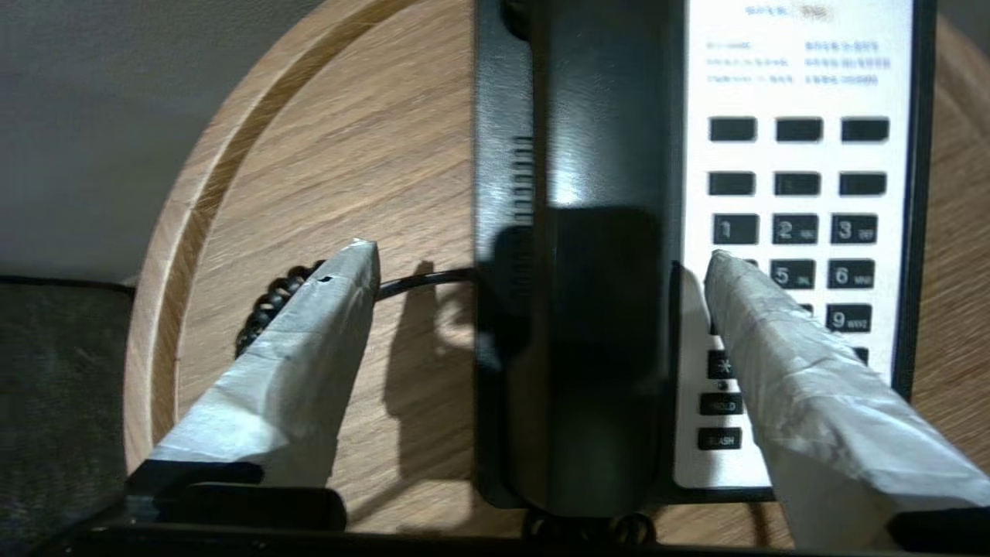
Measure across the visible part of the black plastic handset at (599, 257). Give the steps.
True span ~ 3.6 cm
Edges: (534, 255), (673, 261)
Span in the image = sqrt((673 - 534)**2 + (261 - 255)**2) = 139 px
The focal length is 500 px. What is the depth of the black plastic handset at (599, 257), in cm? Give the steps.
Depth = focal length * true span / span in the image = 500 * 3.6 / 139 = 12.9 cm
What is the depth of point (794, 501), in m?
0.073
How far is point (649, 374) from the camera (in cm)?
12.9
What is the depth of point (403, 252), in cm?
19.8
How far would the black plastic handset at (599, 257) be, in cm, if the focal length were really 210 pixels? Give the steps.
Depth = focal length * true span / span in the image = 210 * 3.6 / 139 = 5.4 cm
